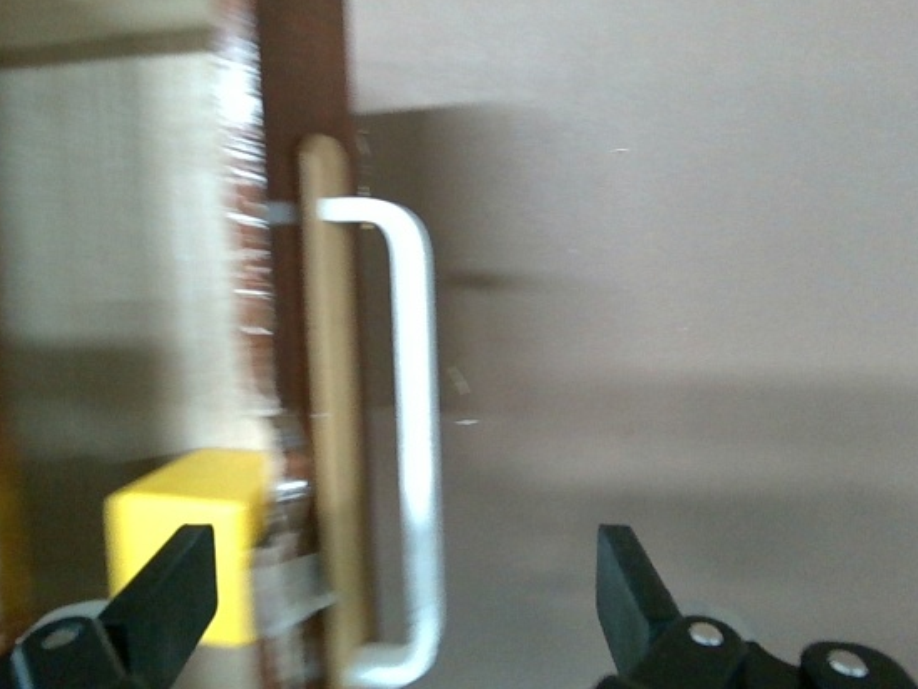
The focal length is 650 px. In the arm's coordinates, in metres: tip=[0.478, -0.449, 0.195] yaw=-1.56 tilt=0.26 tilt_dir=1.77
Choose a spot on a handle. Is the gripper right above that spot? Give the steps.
Handle: at (382, 664)
Going straight down, the gripper lands at: (522, 360)
Gap right in the picture: about -0.026 m
Gap up in the picture: about -0.073 m
Picture right, in the arm's axes = (cos(yaw), sin(yaw)) = (cos(-1.56), sin(-1.56)) = (0.011, -1.000)
Picture up, in the arm's axes = (-sin(yaw), cos(yaw)) = (1.000, 0.011)
Move = gap right * picture right + gap up * picture up = -0.026 * (0.011, -1.000) + (-0.073) * (1.000, 0.011) = (-0.073, 0.025) m
New position = tip + move = (0.478, -0.449) + (-0.073, 0.025) = (0.405, -0.424) m
Distance to move = sqrt((-0.073)^2 + 0.025^2) = 0.077 m
Lined up (within 0.02 m)? 0.077 >= 0.02, so no
